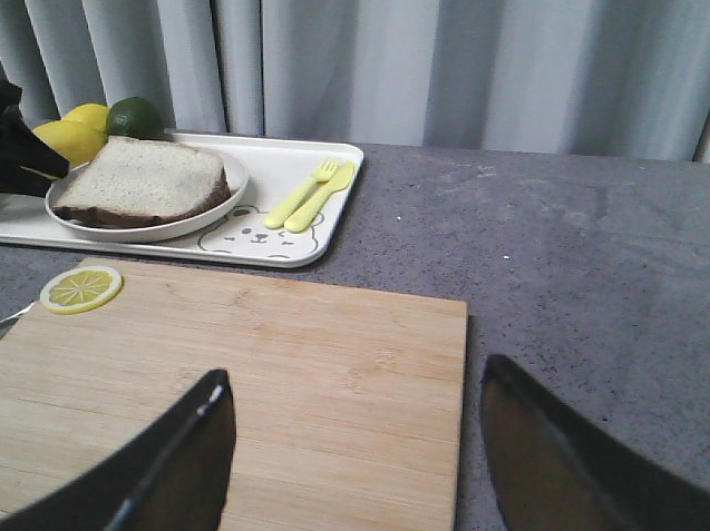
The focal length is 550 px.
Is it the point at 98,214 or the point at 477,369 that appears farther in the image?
the point at 98,214

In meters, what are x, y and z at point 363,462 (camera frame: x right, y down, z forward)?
(0.005, 0.108, 0.305)

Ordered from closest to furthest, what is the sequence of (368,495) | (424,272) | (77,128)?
(368,495), (424,272), (77,128)

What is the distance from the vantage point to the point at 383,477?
29.8 centimetres

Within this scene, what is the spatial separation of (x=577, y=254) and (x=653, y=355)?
132mm

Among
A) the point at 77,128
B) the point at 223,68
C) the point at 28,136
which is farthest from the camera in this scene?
the point at 223,68

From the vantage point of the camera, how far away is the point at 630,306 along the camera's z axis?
1.442 ft

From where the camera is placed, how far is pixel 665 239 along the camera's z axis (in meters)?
0.520

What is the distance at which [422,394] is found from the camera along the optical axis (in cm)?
34.4

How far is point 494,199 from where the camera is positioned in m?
0.593

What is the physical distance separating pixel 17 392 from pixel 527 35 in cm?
61.5

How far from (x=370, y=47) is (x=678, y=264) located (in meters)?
0.431

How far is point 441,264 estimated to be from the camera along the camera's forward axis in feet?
1.611

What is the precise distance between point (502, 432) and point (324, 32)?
68.3 cm

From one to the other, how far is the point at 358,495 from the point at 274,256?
10.02 inches

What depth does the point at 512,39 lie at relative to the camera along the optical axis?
64.9 cm

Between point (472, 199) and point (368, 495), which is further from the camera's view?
point (472, 199)

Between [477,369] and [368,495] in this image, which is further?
[477,369]

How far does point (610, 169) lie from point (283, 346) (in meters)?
0.472

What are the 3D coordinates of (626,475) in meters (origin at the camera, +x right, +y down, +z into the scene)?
(0.034, 0.027, 0.071)

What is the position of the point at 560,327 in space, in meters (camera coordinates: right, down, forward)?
(0.155, 0.047, 0.419)

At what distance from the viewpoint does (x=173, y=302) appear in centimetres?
42.2

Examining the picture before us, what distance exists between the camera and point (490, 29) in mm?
651
